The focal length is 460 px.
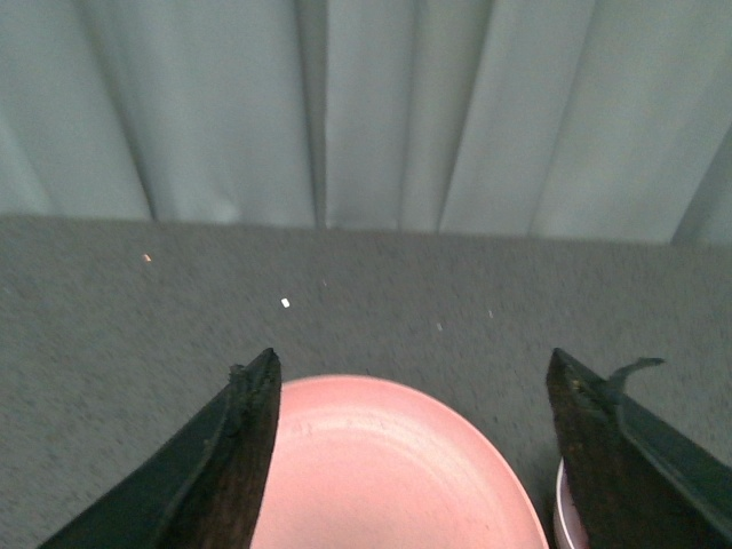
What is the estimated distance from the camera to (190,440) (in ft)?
0.232

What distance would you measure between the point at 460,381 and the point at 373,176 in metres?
0.223

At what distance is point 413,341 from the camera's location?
39.3 centimetres

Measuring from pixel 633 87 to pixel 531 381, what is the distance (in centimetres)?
27.6

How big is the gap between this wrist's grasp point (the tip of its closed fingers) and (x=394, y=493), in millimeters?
219

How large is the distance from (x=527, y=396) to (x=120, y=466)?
0.975ft

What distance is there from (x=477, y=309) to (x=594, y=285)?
135 millimetres

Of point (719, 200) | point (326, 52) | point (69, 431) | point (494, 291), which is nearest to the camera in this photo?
point (69, 431)

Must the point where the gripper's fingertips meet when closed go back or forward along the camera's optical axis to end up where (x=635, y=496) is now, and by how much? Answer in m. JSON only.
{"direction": "back", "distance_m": 0.030}

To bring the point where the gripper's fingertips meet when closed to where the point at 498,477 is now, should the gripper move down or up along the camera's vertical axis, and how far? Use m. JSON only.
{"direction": "down", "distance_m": 0.102}

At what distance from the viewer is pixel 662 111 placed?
415 millimetres

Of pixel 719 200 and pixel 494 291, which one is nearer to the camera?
pixel 494 291

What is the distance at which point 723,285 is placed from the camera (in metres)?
0.475

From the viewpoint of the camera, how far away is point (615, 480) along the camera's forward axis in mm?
76

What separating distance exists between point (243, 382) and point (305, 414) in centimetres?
24.3

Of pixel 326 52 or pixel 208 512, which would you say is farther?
pixel 326 52

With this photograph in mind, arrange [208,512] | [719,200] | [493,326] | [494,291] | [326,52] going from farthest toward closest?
[719,200] → [494,291] → [493,326] → [326,52] → [208,512]

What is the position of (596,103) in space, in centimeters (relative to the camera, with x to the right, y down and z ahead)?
(21.3, -16.4, 41.7)

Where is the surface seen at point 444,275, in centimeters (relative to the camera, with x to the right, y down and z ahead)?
(8.0, -0.7, 46.4)

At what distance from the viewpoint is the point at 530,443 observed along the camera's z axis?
32.5cm

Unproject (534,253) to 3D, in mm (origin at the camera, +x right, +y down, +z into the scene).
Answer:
(185, -31, 498)

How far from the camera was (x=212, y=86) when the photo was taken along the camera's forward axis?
415mm

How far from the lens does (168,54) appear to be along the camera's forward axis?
40.3 cm

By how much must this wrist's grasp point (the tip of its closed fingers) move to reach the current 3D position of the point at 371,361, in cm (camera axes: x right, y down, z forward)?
(-0.5, 4.7, 27.2)

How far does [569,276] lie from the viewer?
473 mm

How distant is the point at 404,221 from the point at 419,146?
89 millimetres

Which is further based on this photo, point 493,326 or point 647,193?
point 647,193
